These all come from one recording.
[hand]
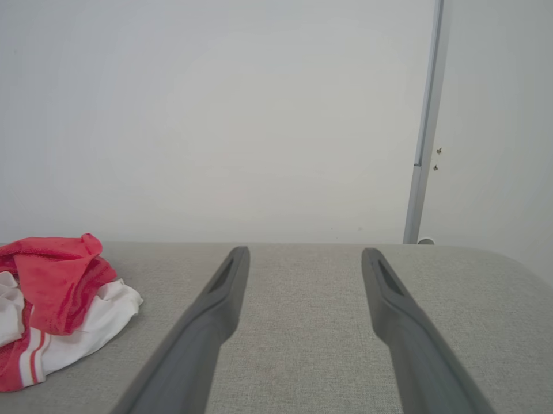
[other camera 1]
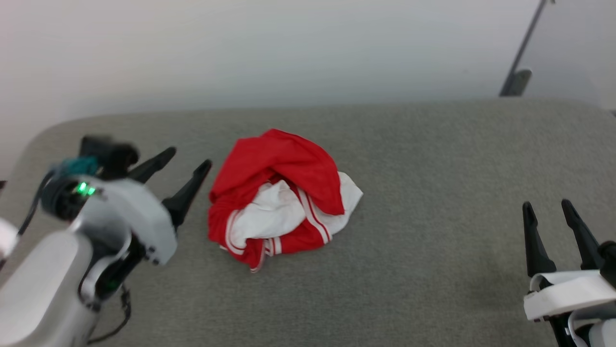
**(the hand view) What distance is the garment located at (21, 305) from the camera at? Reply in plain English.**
Around 283 millimeters.

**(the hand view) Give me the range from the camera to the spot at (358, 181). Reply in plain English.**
Close to 586 millimeters.

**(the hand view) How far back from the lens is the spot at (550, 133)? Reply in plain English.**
Its depth is about 549 millimeters.

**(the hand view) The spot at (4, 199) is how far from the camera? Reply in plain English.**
Looks like 672 millimeters.

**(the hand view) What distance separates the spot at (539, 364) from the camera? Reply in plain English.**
About 233 millimeters.

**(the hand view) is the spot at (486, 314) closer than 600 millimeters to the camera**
Yes

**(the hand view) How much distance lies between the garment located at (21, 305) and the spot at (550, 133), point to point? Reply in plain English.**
About 914 millimeters apart.

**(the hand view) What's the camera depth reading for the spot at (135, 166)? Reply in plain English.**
Somewhere near 612 millimeters.

